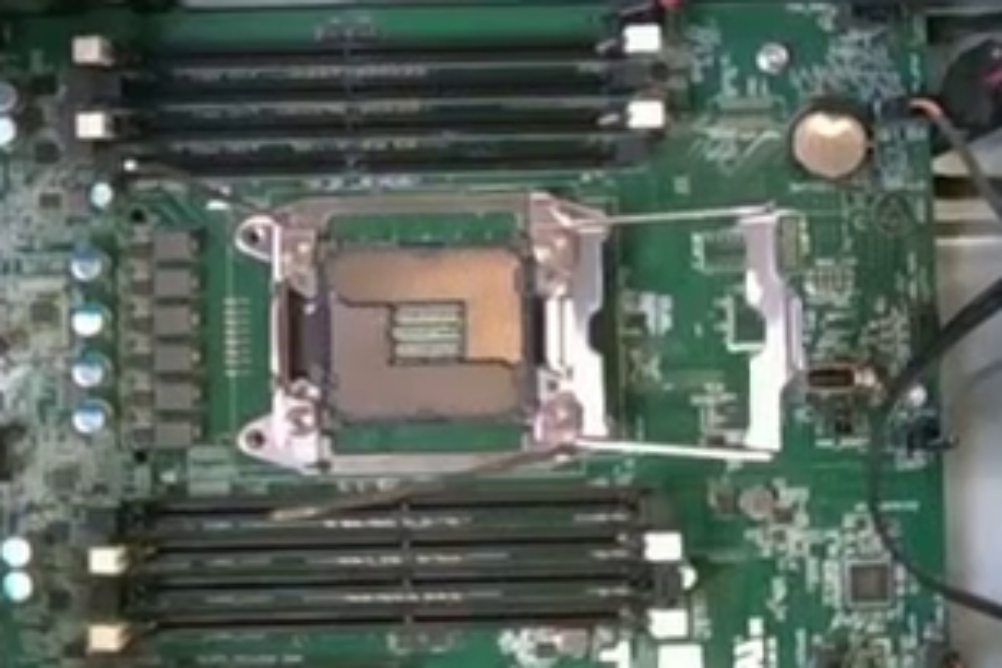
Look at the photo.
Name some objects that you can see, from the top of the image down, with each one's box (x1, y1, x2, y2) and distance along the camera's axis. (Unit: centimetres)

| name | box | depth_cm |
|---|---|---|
| black RAM slot | [108, 134, 648, 177] | 35.9 |
| black RAM slot | [131, 481, 652, 521] | 35.5 |
| black RAM slot | [128, 517, 632, 553] | 35.6 |
| black RAM slot | [131, 544, 639, 589] | 35.6 |
| black RAM slot | [124, 580, 645, 632] | 35.4 |

